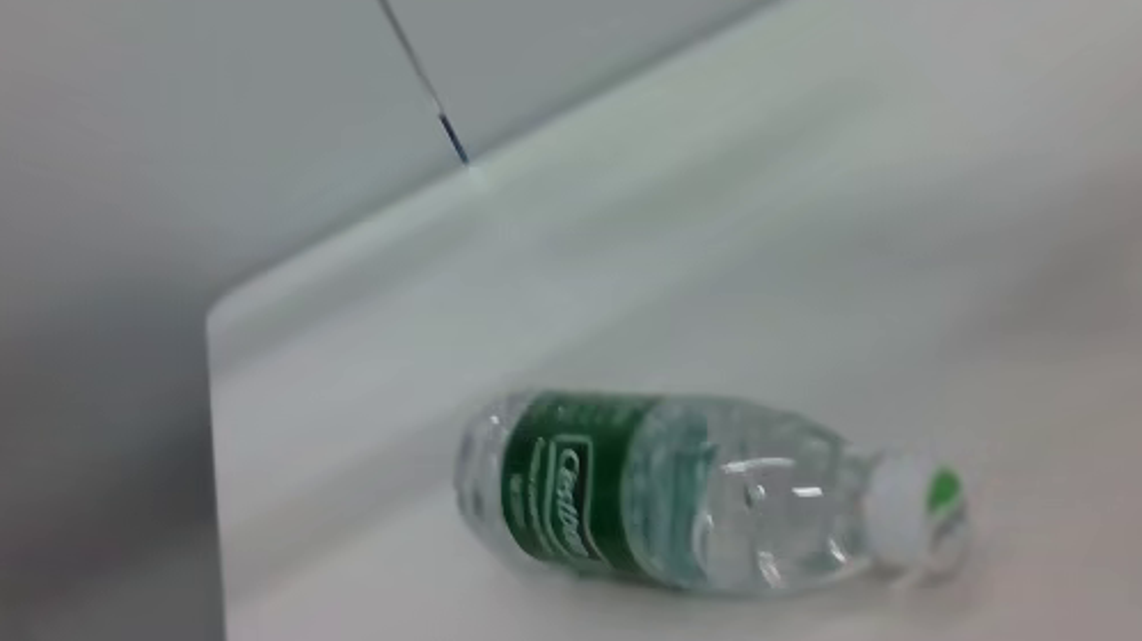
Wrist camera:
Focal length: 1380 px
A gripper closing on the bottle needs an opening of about 61 mm.
